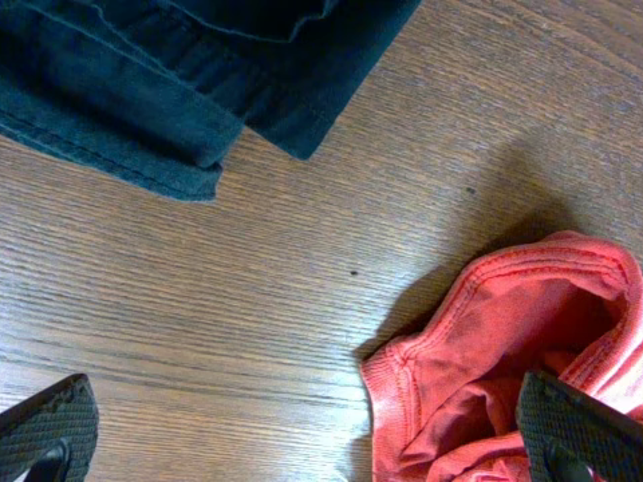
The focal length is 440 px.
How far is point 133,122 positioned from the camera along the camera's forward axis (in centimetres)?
10.3

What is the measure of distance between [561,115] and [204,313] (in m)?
0.150

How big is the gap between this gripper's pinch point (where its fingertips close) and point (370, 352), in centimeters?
9.3

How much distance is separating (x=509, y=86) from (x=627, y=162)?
63mm

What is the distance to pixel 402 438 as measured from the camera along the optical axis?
20.0 cm

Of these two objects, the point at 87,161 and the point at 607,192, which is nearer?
the point at 87,161

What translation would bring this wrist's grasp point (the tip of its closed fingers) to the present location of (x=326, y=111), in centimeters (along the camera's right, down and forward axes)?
(0.4, -6.3, 0.3)

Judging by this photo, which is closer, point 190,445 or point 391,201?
point 391,201

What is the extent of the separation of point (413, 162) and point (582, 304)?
0.092 m

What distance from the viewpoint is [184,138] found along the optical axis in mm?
108

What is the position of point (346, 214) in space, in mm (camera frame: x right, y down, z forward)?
(9, -9, 158)

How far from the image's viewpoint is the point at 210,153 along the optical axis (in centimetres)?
11.2

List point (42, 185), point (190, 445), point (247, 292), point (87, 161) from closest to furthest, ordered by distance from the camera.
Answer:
point (87, 161), point (42, 185), point (247, 292), point (190, 445)

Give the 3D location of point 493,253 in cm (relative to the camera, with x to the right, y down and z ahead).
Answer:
(6.6, 0.5, 16.8)

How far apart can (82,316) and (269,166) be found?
0.087 m

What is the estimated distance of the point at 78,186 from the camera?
13.7 centimetres

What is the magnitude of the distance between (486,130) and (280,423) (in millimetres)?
147

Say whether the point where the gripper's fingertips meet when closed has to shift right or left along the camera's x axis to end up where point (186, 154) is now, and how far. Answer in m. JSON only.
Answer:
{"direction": "left", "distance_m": 0.031}

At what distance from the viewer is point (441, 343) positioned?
0.177 meters

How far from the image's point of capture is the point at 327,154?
0.486ft

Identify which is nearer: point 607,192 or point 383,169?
point 383,169

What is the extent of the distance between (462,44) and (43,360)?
186mm

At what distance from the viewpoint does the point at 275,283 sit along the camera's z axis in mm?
164

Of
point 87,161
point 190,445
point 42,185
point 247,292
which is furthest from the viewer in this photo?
point 190,445

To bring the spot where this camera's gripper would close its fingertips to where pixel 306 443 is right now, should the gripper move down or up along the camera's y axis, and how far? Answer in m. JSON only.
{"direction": "down", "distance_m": 0.059}

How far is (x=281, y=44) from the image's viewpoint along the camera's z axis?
0.093 meters

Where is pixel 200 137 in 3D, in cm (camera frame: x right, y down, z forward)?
(-3.0, -2.6, 10.8)
